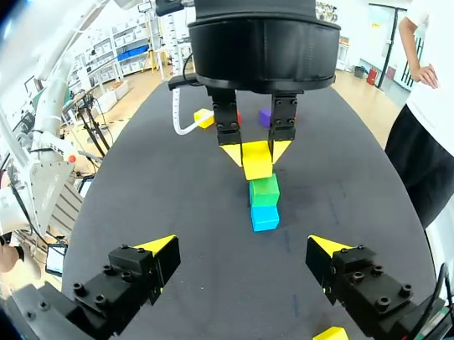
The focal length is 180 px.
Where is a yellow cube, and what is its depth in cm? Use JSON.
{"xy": [257, 165], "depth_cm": 19.4}
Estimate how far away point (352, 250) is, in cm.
7.0
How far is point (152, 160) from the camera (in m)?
0.309
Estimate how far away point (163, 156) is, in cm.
31.6
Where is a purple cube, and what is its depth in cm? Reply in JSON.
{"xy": [265, 113], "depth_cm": 36.1}
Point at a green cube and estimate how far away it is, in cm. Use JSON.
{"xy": [263, 190], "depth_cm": 20.2}
